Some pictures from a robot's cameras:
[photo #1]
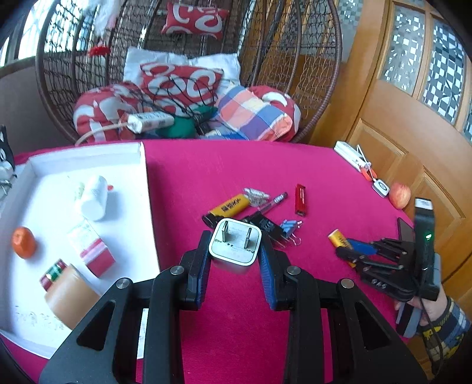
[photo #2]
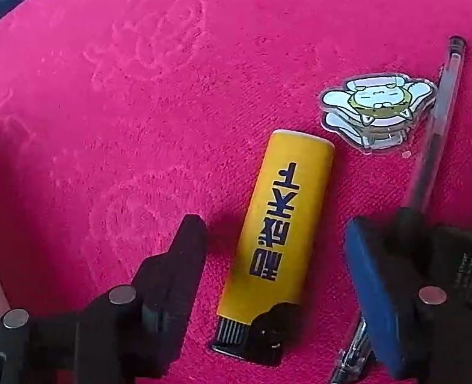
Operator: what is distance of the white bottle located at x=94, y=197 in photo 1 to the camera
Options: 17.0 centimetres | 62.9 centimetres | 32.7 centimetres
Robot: 17.0 centimetres
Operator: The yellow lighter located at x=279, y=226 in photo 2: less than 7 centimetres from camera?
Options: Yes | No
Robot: No
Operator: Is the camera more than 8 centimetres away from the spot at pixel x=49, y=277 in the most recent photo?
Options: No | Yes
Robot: Yes
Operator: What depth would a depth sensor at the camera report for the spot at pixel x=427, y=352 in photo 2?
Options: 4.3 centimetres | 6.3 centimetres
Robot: 6.3 centimetres
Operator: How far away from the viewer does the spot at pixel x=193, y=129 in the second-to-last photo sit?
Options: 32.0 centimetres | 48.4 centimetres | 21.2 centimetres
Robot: 48.4 centimetres
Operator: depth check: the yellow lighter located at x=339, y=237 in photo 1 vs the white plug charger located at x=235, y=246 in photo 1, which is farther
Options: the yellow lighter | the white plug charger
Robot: the yellow lighter
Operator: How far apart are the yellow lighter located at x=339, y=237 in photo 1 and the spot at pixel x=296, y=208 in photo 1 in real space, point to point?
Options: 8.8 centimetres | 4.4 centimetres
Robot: 8.8 centimetres
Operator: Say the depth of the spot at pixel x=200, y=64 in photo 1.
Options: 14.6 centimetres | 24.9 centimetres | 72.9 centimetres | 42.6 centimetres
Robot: 72.9 centimetres
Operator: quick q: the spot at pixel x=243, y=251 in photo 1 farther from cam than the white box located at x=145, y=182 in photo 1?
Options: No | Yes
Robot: No
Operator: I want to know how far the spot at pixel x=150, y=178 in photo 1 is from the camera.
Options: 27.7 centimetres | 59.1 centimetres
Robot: 27.7 centimetres
